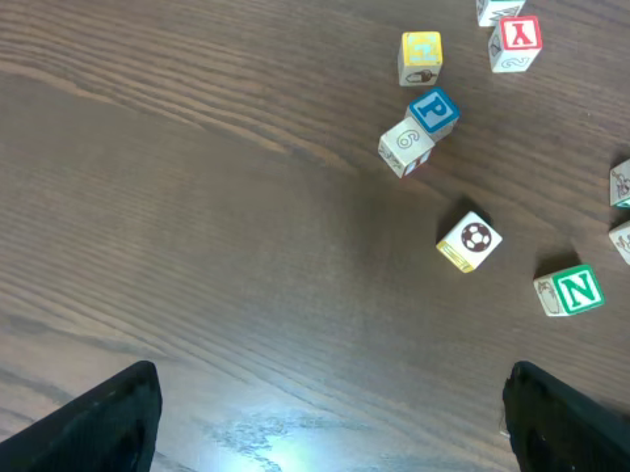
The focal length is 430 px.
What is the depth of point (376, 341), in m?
0.32
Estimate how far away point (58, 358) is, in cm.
32.4
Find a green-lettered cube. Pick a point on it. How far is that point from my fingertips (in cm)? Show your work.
Where the fingertips would meet: at (323, 387), depth ≈ 9.5 cm
Green-lettered cube: at (568, 290), depth ≈ 29.1 cm
Forward = object depth − fingertip depth = 29.1 − 9.5 = 19.6 cm
Right of the fingertips ≈ 16.6 cm
Down from the fingertips ≈ 0.3 cm
Total distance = √(forward² + right² + down²) = √(19.6² + 16.6² + 0.3²) = 25.7 cm
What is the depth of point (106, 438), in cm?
7.7
